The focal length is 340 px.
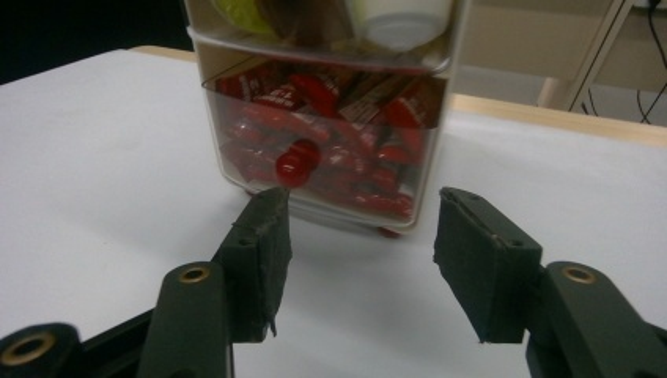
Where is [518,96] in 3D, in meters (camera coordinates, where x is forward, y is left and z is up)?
(1.914, -1.043, 0.517)

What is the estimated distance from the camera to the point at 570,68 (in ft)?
4.32

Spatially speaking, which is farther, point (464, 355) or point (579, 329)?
point (464, 355)

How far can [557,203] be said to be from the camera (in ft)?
0.76

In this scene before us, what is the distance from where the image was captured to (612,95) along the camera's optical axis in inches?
65.30

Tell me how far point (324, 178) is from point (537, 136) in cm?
22.6

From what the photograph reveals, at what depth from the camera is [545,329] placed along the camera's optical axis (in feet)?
0.22

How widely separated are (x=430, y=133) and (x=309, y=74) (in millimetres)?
74

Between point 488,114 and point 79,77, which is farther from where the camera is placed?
point 79,77

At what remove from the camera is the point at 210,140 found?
291 millimetres

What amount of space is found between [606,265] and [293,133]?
0.621 ft

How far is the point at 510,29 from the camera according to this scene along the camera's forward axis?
1.32 metres

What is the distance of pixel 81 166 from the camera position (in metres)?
0.26

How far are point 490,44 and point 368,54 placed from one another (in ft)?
4.93

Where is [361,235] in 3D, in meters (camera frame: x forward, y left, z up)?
(0.207, -0.017, -0.028)

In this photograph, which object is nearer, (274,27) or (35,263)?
(274,27)

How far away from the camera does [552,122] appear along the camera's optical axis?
371 millimetres

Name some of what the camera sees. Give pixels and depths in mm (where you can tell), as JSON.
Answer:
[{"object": "clear drawer", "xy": [320, 150]}, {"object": "small red ball-shaped pull knob", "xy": [296, 166], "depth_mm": 159}]
